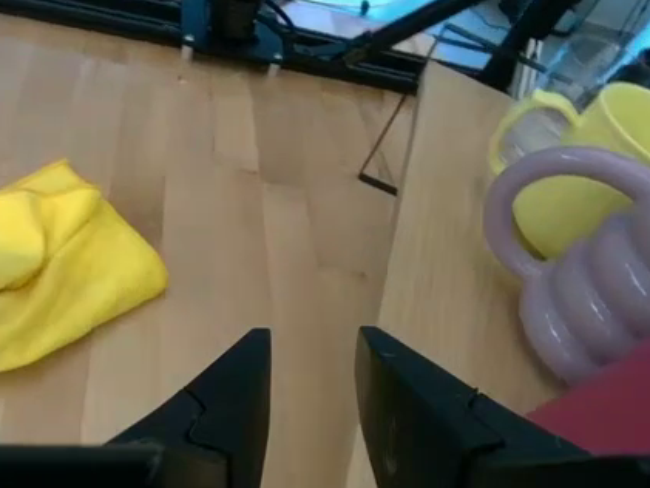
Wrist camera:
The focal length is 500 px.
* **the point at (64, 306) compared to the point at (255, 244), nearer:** the point at (64, 306)
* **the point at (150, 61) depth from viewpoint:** 0.56 metres
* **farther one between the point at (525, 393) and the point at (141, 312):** the point at (141, 312)
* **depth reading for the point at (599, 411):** 0.21 metres
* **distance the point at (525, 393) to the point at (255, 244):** 0.26 metres
